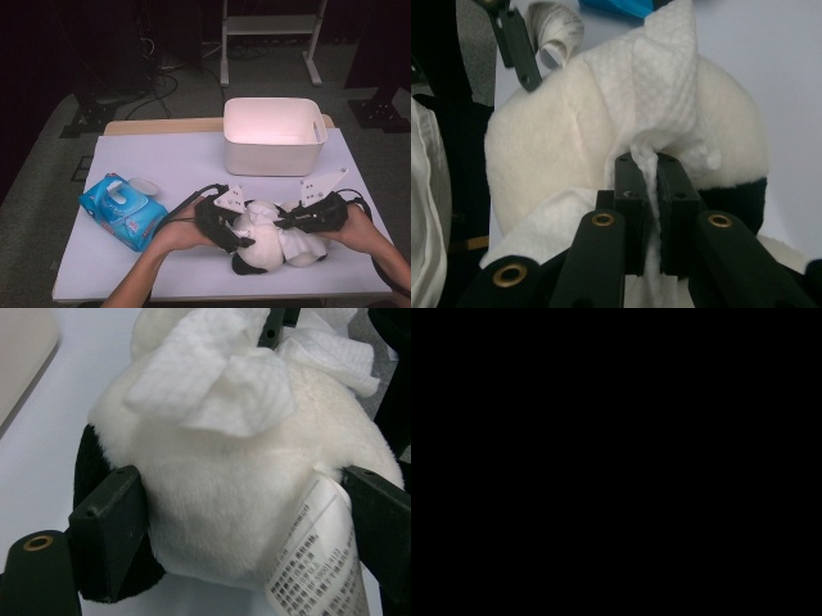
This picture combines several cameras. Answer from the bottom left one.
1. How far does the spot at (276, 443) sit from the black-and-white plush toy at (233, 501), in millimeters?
About 26 mm.
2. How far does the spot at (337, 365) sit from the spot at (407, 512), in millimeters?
About 79 mm.
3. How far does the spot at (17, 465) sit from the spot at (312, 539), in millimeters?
About 249 mm.
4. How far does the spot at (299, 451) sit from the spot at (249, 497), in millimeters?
About 24 mm.
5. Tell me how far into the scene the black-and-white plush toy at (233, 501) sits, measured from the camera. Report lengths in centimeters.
Somewhere near 10.0 cm.
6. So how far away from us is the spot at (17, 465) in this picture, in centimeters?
23.8 cm, roughly.
